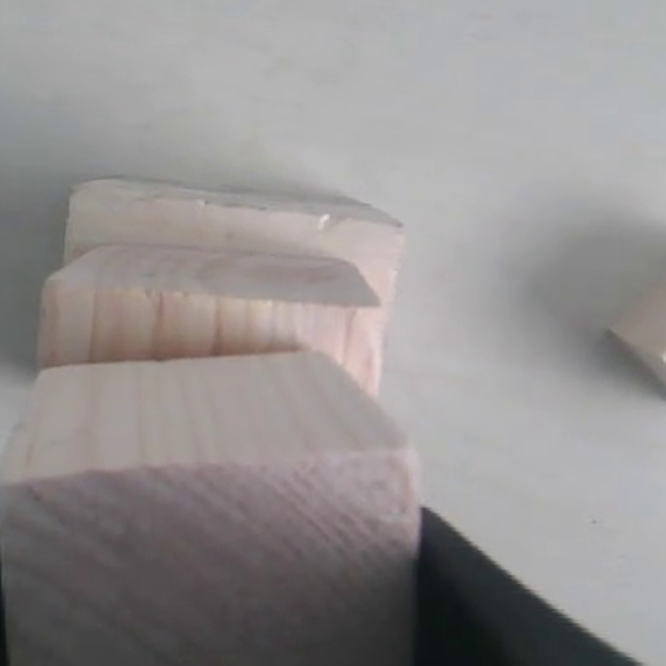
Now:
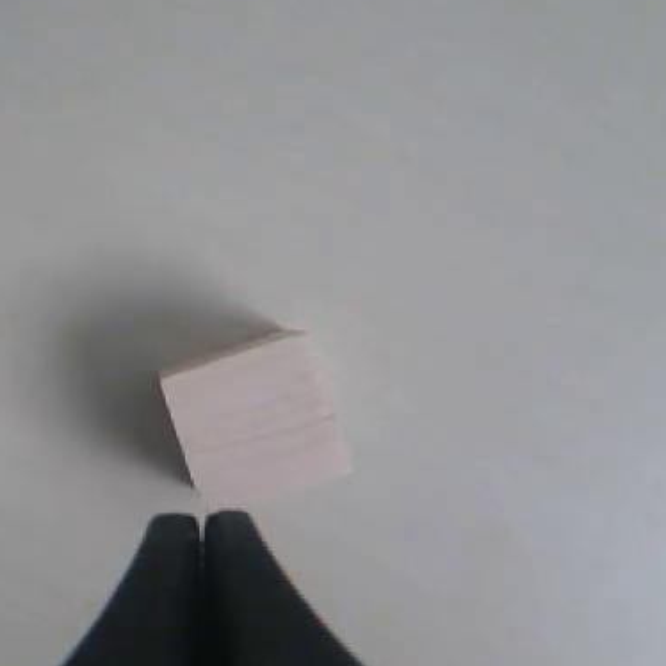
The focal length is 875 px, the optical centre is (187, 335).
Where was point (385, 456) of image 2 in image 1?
out of view
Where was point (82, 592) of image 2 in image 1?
[542, 489]
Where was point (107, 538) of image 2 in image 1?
[563, 442]
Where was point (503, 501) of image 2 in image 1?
out of view
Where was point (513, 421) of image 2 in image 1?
out of view
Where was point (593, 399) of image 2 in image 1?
out of view
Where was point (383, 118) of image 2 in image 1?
out of view
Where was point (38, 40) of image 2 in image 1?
out of view
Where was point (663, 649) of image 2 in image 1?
out of view
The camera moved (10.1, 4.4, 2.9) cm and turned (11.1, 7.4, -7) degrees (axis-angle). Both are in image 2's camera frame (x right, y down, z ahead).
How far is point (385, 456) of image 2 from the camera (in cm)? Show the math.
Match in image 1: out of view, so can't triangulate
Depth ~ 26.4 cm
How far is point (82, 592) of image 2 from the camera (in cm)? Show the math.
Match in image 1: (542, 489)
Lens distortion: small
With the camera's turn undone = (542, 489) rotated by (-11.1, -7.4, 7) degrees = (401, 698)
Shift in x = 401 - 82 = 319 px
Pixels from centre = 401 - 187 = 214 px
Depth = (focal length * move right - pixels from centre * move ahead) / shift = (875 * 10.1 - 214 * 2.9) / 319 = (8837.5 - 620.6) / 319 = 8216.9 / 319 = 25.8 cm
